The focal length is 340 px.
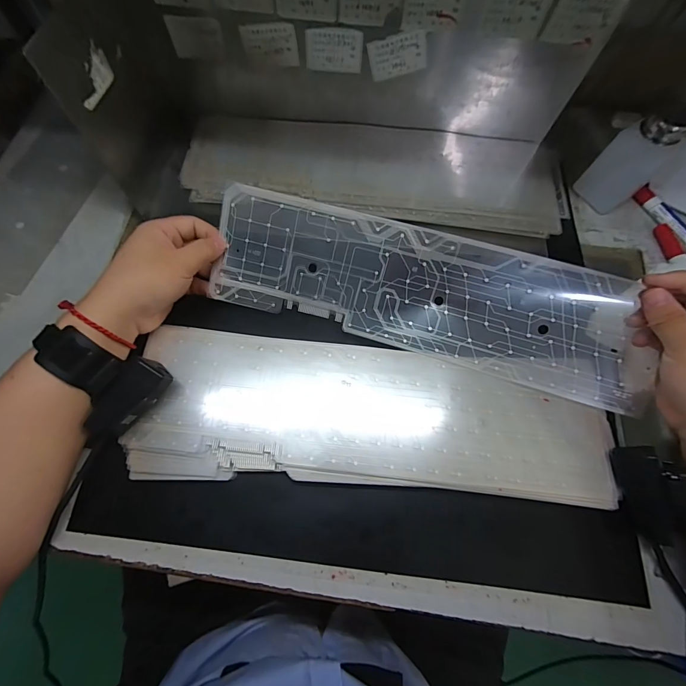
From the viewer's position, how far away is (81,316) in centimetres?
25.9

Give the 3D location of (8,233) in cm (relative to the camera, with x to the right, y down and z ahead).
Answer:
(-41.3, -13.5, 40.4)

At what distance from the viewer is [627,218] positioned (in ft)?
1.424

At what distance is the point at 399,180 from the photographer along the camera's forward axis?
41.0cm

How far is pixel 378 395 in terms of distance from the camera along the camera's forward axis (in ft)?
1.014

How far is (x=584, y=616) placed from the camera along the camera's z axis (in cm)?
27.7

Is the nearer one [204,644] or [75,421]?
[75,421]

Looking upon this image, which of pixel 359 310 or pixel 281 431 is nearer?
pixel 281 431

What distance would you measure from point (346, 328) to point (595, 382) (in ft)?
0.744

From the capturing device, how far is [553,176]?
1.423ft

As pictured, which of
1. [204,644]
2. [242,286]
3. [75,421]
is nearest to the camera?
[75,421]

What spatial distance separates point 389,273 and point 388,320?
0.146ft

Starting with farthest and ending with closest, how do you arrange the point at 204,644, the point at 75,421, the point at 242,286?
1. the point at 204,644
2. the point at 242,286
3. the point at 75,421

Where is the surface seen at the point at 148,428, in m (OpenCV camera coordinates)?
(-0.171, 0.075, 0.290)

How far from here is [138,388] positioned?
0.273 m

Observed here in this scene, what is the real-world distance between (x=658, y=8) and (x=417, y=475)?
0.623 metres

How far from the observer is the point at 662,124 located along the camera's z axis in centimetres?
35.3

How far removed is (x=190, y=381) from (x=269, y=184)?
0.244 m

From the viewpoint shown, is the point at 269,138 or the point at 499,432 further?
the point at 269,138

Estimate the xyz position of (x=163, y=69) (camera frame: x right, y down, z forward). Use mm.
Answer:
(-213, -322, 397)

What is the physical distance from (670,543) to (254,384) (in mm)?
370

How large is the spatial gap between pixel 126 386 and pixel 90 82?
0.275m

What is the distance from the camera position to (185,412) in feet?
0.968
